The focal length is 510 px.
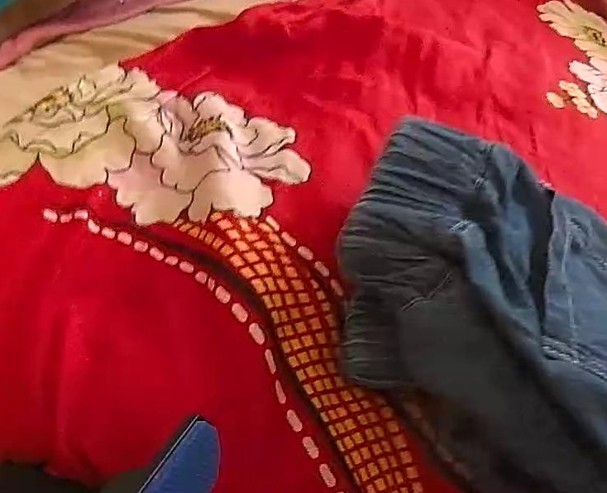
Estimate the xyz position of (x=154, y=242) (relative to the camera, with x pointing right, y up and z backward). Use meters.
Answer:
(-0.060, 0.002, -0.197)

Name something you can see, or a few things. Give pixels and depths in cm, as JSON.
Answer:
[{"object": "red flowered blanket", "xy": [422, 70], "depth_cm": 33.2}]

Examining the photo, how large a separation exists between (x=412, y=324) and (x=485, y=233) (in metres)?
0.04

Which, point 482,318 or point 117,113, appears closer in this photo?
point 482,318

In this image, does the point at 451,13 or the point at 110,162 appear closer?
the point at 110,162

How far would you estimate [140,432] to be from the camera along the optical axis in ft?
0.48

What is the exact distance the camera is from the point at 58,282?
17.6 centimetres

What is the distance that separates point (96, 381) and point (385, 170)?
0.393 feet

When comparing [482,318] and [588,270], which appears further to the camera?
[588,270]

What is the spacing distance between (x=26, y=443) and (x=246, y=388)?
0.08 meters

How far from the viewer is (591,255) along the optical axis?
0.22 metres

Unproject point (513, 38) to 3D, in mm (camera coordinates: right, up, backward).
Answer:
(188, 201, -423)

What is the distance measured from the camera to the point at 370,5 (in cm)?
39.3

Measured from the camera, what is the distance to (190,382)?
154 millimetres

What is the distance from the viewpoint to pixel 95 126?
23.3 cm

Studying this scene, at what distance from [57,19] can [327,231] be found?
0.25m

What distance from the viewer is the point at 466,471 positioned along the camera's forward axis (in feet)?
0.47

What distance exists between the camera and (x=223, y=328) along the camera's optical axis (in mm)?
163
